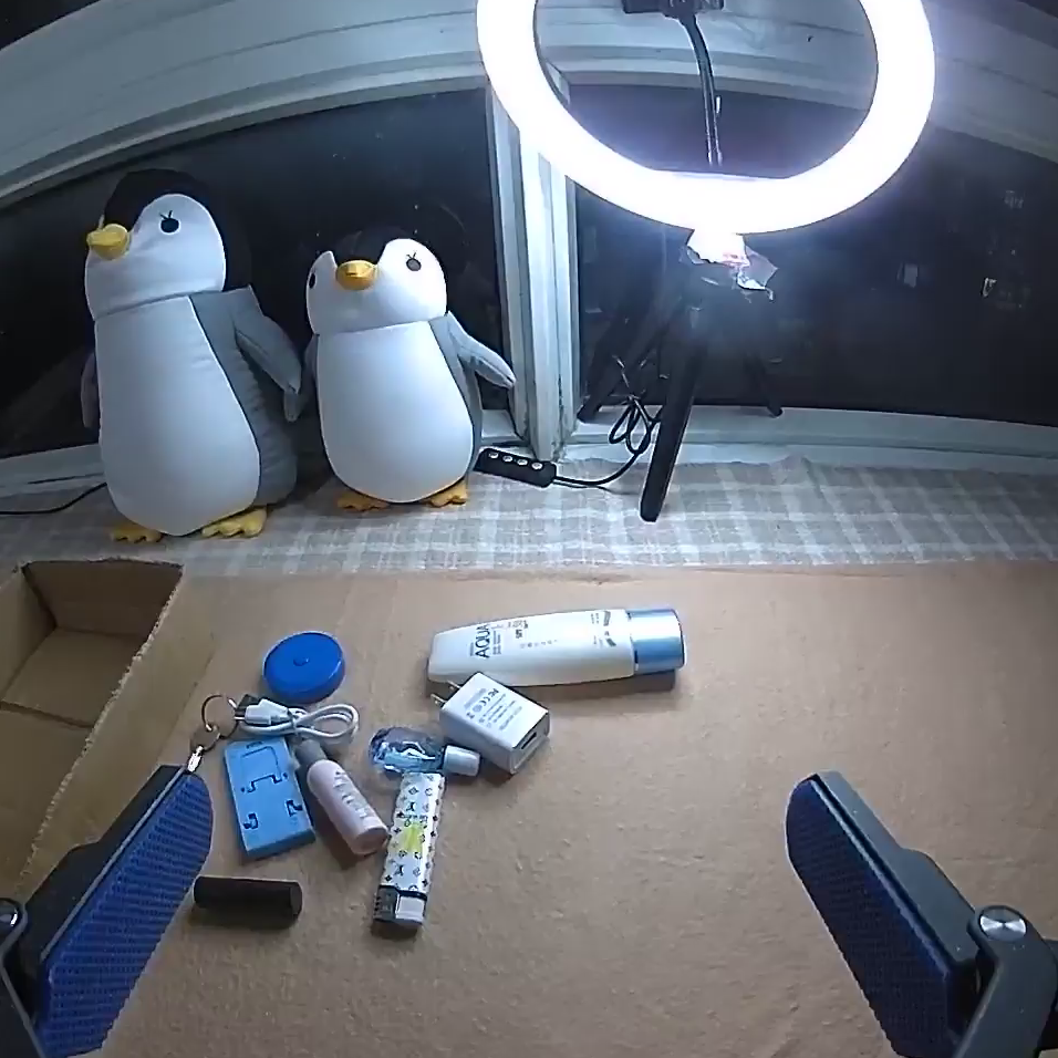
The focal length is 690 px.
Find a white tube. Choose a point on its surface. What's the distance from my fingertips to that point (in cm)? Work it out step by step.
Where the fingertips would meet: at (501, 765), depth ≈ 12.9 cm
White tube: at (557, 649), depth ≈ 37.4 cm
Forward = object depth − fingertip depth = 37.4 − 12.9 = 24.5 cm
Right of the fingertips ≈ 3.3 cm
Down from the fingertips ≈ 0.3 cm
Distance = √(forward² + right² + down²) = √(24.5² + 3.3² + 0.3²) = 24.7 cm
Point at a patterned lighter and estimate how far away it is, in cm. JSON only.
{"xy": [410, 859], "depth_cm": 29.7}
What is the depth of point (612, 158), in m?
0.364
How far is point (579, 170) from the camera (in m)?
0.379
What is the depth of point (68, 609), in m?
0.434
